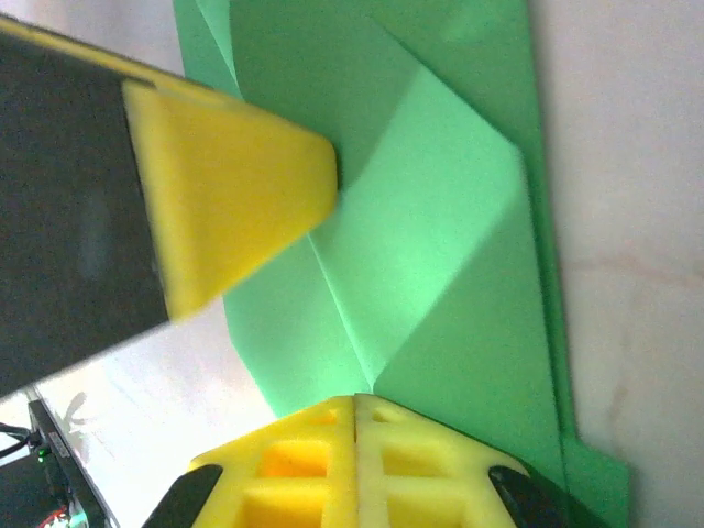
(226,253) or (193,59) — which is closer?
(226,253)

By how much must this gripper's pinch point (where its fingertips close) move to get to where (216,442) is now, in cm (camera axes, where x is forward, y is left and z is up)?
(6.1, 4.9, -3.1)

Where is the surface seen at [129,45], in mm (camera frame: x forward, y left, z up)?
(149, 77, 76)

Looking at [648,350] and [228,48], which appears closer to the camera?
[648,350]

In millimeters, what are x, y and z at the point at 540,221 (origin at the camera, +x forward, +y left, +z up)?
(61, -27, 6)

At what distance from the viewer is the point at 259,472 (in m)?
0.066

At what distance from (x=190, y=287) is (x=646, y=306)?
0.207ft

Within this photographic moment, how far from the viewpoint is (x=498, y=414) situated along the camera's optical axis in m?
0.069

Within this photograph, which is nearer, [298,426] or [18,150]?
[18,150]

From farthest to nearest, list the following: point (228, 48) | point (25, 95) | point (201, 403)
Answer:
1. point (201, 403)
2. point (228, 48)
3. point (25, 95)

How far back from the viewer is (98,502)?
332mm

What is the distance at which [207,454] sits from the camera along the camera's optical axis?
68mm

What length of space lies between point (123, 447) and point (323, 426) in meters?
0.222

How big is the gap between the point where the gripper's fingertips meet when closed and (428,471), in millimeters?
24

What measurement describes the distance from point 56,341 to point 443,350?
60 mm

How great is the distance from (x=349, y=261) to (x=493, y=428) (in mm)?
40

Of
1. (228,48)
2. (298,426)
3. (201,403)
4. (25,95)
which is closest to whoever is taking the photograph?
(25,95)

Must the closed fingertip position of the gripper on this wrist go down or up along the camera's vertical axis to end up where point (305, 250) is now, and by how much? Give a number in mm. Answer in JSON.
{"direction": "up", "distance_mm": 37}

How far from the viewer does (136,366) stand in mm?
202

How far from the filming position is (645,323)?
0.055 meters

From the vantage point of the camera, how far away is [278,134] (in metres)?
0.072

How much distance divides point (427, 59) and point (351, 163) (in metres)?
0.023

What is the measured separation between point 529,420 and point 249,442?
45mm

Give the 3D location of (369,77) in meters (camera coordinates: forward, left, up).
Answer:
(0.075, -0.003, 0.033)

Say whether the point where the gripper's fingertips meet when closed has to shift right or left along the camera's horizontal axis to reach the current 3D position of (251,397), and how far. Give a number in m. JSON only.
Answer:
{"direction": "left", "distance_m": 0.031}

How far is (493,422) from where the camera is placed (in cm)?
7.0

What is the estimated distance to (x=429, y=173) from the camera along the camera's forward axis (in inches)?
2.77
